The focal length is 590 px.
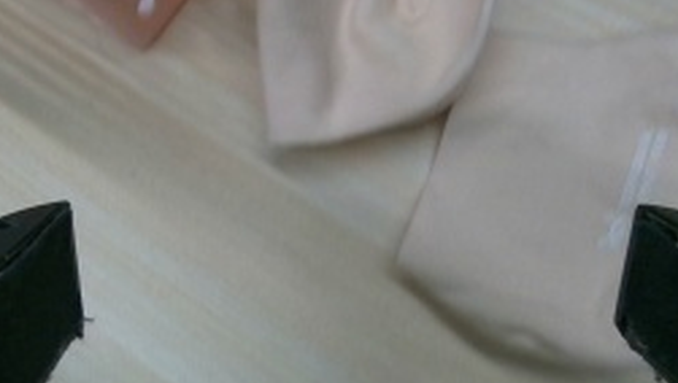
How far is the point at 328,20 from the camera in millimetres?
224

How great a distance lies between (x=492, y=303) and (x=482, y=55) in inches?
3.50

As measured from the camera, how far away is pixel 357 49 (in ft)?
0.724

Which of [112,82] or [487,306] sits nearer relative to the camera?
[487,306]

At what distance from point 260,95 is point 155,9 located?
5.0 cm

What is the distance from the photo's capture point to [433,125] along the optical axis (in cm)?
21.4

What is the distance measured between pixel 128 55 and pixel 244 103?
5.2 centimetres

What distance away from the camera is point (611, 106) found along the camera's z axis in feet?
0.694

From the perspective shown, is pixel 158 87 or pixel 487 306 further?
pixel 158 87

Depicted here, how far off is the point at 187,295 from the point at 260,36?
10.1 centimetres

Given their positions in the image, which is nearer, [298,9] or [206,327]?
[206,327]

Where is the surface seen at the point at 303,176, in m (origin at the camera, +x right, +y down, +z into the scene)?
(-0.013, -0.005, 0.212)

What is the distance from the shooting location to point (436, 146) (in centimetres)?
21.2

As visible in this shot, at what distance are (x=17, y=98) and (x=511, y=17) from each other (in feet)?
0.636

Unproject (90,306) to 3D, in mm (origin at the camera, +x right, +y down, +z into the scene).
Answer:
(-90, 42, 207)

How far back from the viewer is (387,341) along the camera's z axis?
201 millimetres

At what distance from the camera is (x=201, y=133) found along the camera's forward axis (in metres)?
0.218

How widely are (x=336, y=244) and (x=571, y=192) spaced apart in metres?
0.082

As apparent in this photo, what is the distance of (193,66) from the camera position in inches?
8.80

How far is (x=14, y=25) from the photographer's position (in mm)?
231

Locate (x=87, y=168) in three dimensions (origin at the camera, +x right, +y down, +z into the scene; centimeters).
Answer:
(-9.6, -0.9, 21.8)
